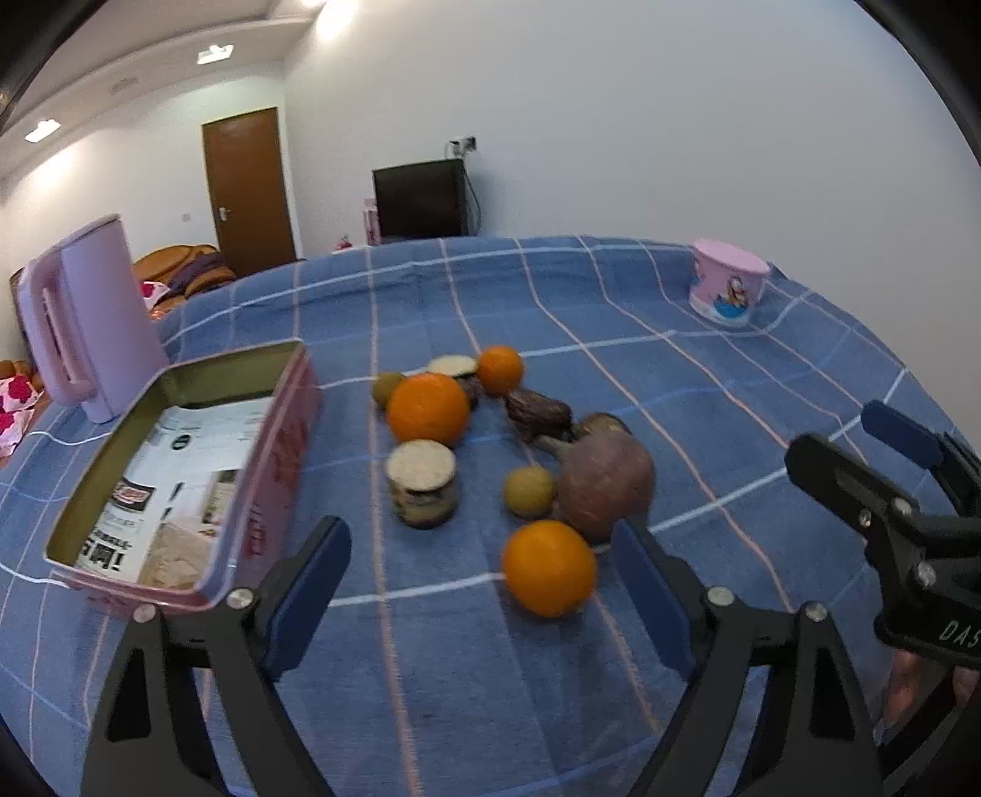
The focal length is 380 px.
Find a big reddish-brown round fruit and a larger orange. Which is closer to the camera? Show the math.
Big reddish-brown round fruit: at (604, 484), depth ≈ 14.0 cm
Larger orange: at (427, 409), depth ≈ 19.9 cm
Depths: 14.0 < 19.9
Answer: big reddish-brown round fruit
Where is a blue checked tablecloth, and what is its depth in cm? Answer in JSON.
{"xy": [552, 319], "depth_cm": 36.3}
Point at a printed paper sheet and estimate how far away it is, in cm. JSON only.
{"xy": [178, 490], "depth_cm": 18.6}
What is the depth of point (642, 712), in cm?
9.7
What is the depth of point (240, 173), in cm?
274.0
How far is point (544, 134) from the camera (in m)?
1.110
